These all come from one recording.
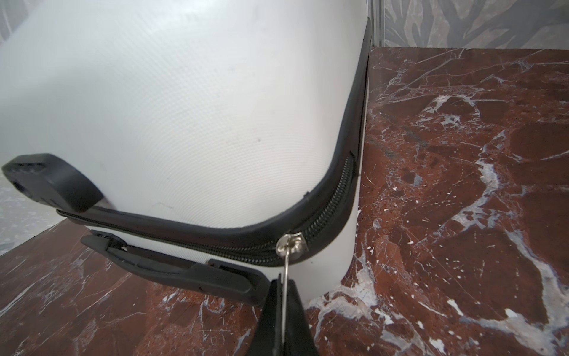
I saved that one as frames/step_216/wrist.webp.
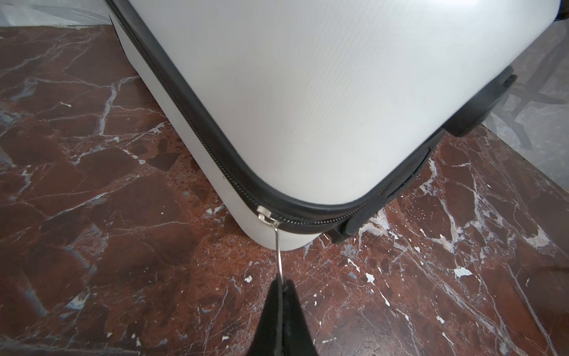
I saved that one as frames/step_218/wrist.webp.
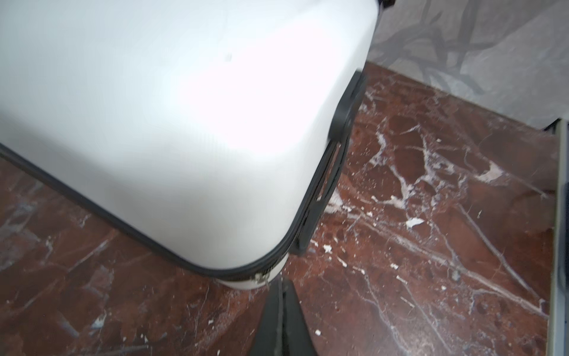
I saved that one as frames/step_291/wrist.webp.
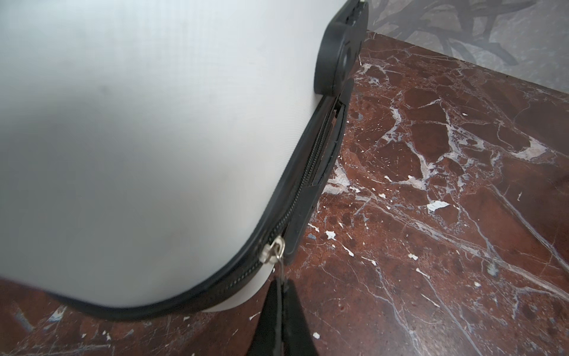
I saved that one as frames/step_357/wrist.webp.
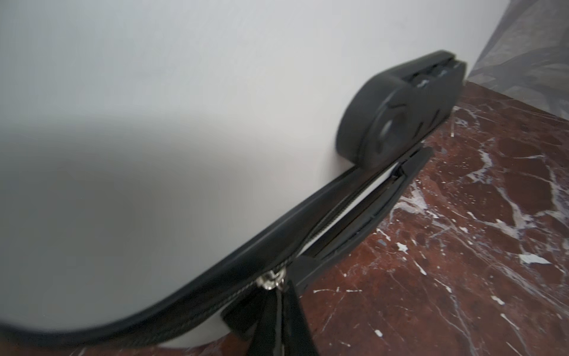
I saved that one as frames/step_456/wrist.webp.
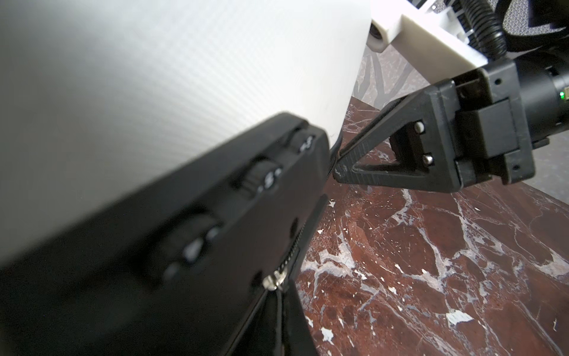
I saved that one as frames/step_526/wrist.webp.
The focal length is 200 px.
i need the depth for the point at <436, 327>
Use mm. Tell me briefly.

Maybe 181 mm.

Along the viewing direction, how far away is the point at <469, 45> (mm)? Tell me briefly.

Somewhere near 131 mm.

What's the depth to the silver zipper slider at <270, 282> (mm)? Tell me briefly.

It's 77 mm away.

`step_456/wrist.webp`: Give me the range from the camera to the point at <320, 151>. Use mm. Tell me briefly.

68 mm from the camera.

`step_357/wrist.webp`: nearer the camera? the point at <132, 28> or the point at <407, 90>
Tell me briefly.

That would be the point at <132, 28>.

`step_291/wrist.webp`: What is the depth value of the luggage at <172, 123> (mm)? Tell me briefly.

Close to 71 mm.

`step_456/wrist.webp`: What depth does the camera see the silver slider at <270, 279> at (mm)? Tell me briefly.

Around 79 mm.

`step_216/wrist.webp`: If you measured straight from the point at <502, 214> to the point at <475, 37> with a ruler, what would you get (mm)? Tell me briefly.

My estimate is 472 mm.

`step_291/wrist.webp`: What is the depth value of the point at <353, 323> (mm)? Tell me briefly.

I'd say 209 mm.

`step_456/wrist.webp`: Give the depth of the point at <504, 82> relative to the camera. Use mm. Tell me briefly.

521 mm, roughly.

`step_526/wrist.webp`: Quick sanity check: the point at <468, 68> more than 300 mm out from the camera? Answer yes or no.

No

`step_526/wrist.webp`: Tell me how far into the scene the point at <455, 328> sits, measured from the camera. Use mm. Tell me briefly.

Roughly 183 mm.

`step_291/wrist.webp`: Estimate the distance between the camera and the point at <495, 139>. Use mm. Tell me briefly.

402 mm.

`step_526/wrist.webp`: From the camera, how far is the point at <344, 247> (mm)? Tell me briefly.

Somewhere near 226 mm.

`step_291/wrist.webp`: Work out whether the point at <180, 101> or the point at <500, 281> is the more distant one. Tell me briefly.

the point at <500, 281>

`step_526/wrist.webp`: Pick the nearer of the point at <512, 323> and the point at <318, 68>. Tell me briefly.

That would be the point at <318, 68>.

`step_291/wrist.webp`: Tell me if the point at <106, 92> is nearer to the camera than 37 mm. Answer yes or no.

No

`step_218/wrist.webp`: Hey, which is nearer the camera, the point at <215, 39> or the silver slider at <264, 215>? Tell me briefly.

Closer: the point at <215, 39>

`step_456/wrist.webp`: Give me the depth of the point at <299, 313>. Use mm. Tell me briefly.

It's 73 mm away.

